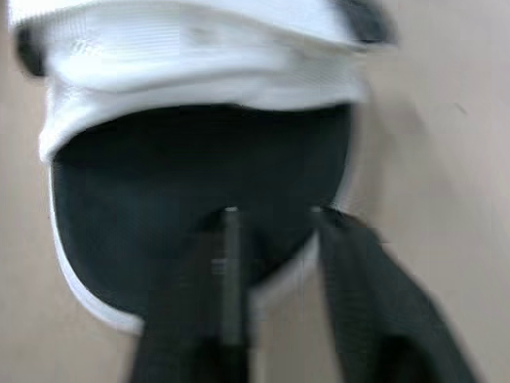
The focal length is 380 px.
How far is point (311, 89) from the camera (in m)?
0.110
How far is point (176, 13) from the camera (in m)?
0.081
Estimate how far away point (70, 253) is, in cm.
9.8
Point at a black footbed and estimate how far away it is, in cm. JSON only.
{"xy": [137, 180], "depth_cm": 9.8}
